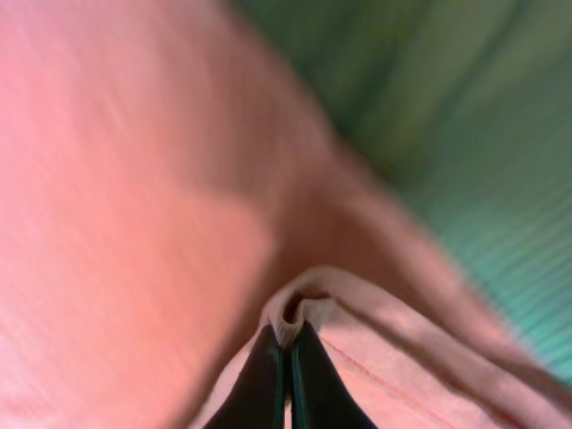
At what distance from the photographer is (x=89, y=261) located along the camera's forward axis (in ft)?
0.524

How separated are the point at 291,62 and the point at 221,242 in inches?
2.68

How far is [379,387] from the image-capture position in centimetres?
13.8

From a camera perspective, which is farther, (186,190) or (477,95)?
(186,190)

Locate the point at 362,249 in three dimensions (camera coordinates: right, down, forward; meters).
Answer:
(0.026, 0.012, 0.132)

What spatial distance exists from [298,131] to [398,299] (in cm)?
6.7

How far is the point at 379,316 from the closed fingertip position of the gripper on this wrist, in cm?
5.1

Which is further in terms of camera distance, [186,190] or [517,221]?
[186,190]

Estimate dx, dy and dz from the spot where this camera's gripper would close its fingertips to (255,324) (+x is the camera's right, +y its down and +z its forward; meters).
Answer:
(-0.011, 0.007, 0.052)

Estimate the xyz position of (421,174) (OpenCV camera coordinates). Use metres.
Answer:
(0.043, -0.013, 0.124)

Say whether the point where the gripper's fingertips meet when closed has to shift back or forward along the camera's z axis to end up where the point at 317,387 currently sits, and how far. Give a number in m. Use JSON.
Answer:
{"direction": "back", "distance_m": 0.031}

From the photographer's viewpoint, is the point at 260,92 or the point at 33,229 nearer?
the point at 260,92

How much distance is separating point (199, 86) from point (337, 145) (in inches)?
2.09

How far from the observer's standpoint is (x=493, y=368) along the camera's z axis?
0.129 m

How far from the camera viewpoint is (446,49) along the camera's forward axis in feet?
0.379

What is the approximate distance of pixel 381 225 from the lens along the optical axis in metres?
0.129

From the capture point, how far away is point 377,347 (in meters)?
0.135

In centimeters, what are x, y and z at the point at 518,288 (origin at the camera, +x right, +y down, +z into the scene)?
(7.4, 2.4, 12.3)

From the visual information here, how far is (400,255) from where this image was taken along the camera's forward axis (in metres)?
0.130

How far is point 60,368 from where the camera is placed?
0.174 metres

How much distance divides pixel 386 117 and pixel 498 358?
8.8 centimetres

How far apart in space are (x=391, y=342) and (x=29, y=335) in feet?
0.522

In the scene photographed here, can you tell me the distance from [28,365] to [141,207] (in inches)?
3.97

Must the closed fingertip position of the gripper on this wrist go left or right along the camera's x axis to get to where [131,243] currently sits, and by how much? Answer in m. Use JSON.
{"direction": "left", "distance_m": 0.061}

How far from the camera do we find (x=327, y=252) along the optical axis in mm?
135
